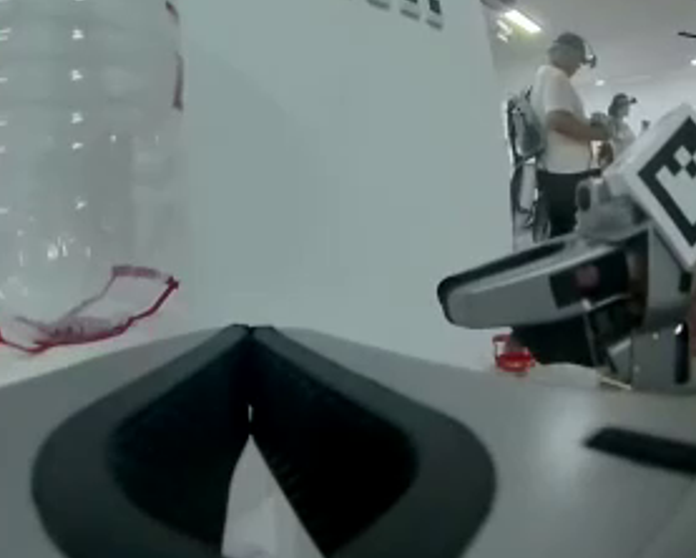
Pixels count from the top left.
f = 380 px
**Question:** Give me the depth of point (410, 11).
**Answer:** 85.0 centimeters

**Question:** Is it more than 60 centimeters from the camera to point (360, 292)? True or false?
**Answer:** True

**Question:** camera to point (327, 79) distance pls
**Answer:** 67.1 centimeters

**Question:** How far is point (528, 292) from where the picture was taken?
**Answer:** 23.4 centimeters

